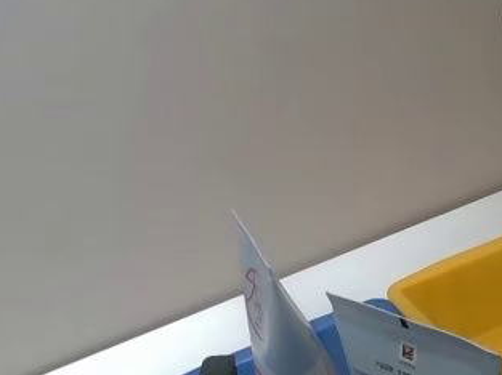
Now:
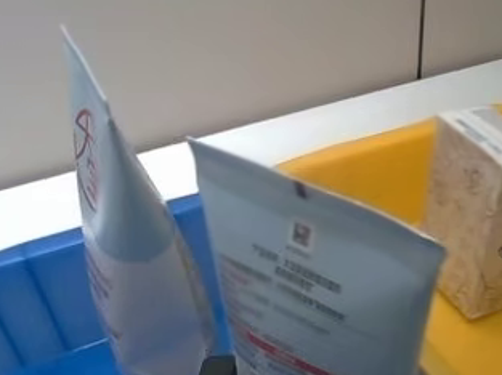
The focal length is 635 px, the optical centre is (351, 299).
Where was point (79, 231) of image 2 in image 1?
[249, 351]
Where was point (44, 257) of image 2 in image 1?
hidden
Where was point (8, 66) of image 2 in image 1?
[186, 225]
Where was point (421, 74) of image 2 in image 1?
out of view
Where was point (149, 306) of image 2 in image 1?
out of view
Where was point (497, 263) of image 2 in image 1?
out of view
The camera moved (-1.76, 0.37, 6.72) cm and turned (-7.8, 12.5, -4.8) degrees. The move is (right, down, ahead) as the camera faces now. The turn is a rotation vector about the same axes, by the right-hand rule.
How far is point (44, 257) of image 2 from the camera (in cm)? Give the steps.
Match in image 1: hidden, so can't triangulate
Depth by eye ≈ 29.9 cm
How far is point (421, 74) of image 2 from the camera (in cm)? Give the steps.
Match in image 1: out of view, so can't triangulate
Depth by eye ≈ 62.1 cm
